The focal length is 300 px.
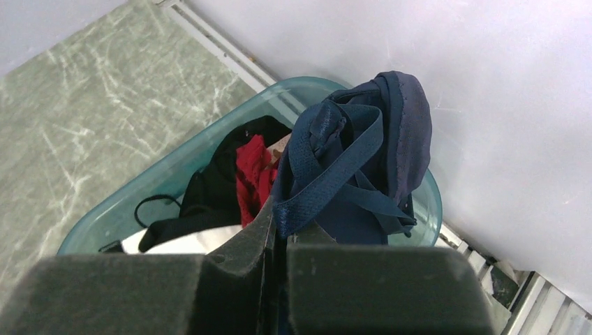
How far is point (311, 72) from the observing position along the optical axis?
401 mm

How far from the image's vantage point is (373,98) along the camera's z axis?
0.155 metres

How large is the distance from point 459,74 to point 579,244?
0.708ft

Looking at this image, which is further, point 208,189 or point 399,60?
point 208,189

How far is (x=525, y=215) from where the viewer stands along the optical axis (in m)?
0.315

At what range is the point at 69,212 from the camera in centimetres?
36.0

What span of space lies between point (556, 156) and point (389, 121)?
0.610 ft

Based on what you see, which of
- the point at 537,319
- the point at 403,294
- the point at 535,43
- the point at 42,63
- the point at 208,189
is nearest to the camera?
the point at 403,294

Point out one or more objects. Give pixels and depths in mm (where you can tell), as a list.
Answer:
- basket [119,210]: 288 mm
- navy bra [363,139]

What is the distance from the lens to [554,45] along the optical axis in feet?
0.620

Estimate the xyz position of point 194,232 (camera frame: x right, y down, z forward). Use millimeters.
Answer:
(-100, 61, 281)

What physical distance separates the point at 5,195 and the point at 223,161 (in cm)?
27.6

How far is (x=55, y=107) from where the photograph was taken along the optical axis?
1.316ft

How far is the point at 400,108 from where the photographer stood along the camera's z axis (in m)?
0.152

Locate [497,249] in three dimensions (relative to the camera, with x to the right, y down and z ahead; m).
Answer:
(0.260, 0.110, 0.398)

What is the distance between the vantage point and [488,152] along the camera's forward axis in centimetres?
28.8

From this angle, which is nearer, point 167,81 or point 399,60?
point 399,60

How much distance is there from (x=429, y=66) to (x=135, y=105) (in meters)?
0.372
